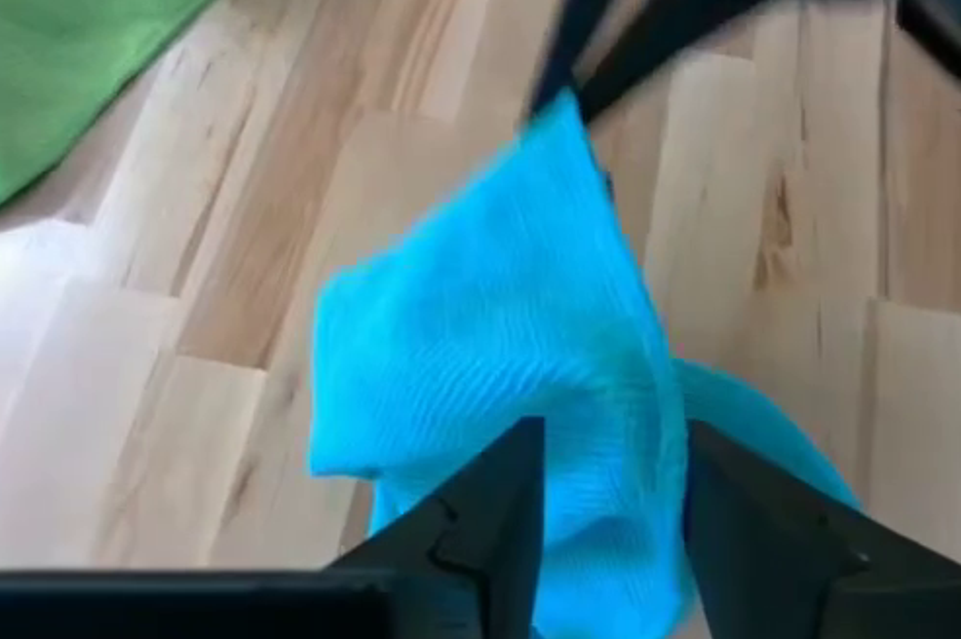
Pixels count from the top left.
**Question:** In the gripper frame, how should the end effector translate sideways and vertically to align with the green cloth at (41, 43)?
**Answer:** Left 23.5cm; up 8.4cm

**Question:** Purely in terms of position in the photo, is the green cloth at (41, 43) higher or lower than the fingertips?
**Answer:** Higher

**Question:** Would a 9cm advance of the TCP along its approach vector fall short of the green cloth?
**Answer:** Yes

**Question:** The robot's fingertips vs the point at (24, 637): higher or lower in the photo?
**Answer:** Higher

